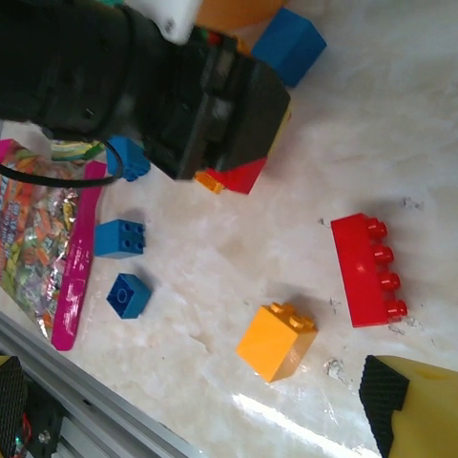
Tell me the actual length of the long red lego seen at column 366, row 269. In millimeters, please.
63 mm
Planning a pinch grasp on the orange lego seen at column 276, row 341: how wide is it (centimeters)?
4.2 cm
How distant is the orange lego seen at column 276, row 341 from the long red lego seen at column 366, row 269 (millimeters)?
71 mm
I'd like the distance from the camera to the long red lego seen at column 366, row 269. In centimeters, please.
20.9 cm
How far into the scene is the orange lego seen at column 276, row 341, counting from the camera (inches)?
9.3 in
